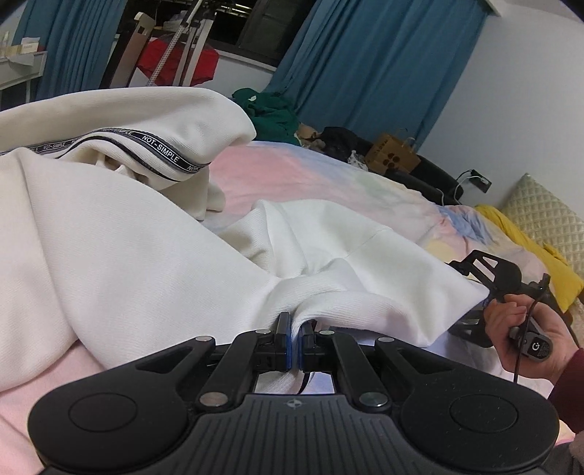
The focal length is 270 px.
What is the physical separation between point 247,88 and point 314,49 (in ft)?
1.71

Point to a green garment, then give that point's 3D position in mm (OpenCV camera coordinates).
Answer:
[270, 109], at (-132, -758, 1280)

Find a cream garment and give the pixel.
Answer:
[110,204]

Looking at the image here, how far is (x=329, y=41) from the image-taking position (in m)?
1.33

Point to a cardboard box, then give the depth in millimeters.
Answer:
(393,157), 1714 millimeters

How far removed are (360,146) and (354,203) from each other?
1468mm

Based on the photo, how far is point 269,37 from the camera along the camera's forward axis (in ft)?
4.68

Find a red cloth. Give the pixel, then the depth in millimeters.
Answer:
(175, 58), 969 millimeters

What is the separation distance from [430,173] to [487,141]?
53.3 cm

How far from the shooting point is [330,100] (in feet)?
5.32

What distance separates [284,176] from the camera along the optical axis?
1.651 ft

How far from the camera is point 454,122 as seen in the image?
65.92 inches

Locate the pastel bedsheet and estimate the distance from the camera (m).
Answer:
(310, 175), 0.555 m

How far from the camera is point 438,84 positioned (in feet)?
5.29

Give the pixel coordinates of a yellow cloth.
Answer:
(556,272)

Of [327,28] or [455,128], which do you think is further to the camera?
[455,128]

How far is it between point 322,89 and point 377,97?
1.358 feet

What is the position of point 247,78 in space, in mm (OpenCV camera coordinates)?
(-309, -1139, 1476)

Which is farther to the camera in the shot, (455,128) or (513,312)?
(455,128)

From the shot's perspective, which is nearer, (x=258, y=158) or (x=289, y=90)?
(x=258, y=158)

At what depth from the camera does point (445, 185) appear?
1610mm

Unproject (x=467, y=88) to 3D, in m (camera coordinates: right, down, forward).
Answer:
(1.348, -1.302, 1.530)

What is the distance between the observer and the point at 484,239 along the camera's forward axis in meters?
0.92
